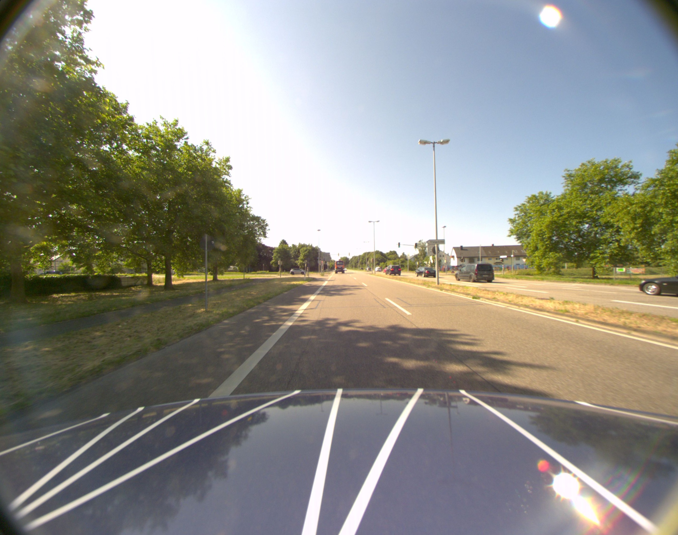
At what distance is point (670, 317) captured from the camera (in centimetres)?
705

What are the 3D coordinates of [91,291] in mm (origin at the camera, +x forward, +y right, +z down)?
(23400, -24484, 2144)

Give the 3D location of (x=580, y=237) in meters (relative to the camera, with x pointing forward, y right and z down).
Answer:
(32.70, 32.95, -4.49)

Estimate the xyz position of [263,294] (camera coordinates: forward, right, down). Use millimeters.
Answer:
(15395, -4947, 1587)

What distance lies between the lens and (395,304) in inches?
407

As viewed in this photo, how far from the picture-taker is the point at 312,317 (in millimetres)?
8136

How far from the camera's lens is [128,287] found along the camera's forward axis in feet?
91.6

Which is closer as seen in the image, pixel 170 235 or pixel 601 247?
pixel 170 235

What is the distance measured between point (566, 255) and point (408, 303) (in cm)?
4454

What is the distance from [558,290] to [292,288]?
18582 mm

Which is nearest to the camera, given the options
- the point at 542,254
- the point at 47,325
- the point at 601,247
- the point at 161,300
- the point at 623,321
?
the point at 623,321

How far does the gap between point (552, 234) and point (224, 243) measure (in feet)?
134

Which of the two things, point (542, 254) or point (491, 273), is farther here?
point (542, 254)

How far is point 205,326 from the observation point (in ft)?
23.4

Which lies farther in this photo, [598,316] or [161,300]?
[161,300]

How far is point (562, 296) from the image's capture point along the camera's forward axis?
11.9m

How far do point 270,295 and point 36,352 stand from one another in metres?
9.91

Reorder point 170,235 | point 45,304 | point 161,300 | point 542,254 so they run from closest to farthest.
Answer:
point 161,300, point 45,304, point 170,235, point 542,254

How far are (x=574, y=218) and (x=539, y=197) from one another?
5.39 m

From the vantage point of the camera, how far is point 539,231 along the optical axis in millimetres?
33872

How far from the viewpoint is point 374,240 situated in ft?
150

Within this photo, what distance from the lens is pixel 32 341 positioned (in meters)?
6.48

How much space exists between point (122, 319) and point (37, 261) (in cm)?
1970
